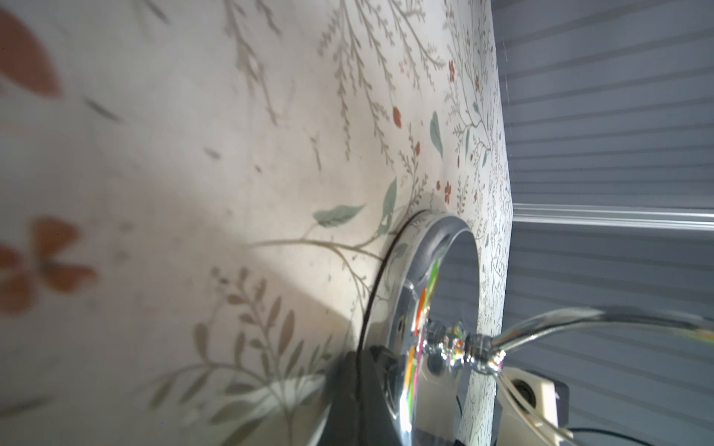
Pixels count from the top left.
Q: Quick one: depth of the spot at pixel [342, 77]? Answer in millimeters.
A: 84
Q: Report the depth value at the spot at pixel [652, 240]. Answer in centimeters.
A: 60.9
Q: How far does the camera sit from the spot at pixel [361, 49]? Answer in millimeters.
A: 92
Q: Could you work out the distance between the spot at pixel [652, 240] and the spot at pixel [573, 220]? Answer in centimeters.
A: 15.3
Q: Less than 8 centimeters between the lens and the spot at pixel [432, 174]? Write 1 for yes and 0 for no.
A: 0
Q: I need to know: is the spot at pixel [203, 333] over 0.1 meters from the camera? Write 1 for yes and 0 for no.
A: 0
